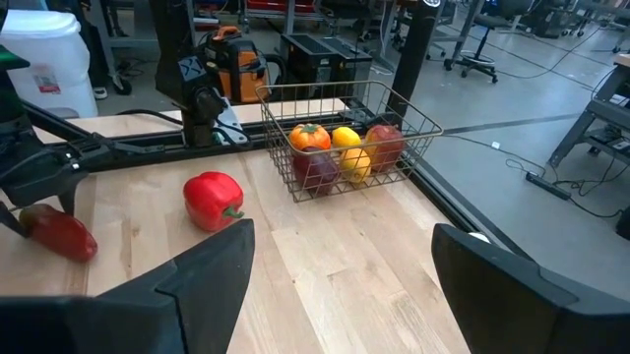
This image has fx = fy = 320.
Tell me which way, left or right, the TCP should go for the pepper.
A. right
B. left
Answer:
B
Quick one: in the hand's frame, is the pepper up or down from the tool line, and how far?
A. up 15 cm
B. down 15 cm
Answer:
B
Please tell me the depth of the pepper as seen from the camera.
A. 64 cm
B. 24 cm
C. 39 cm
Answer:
C
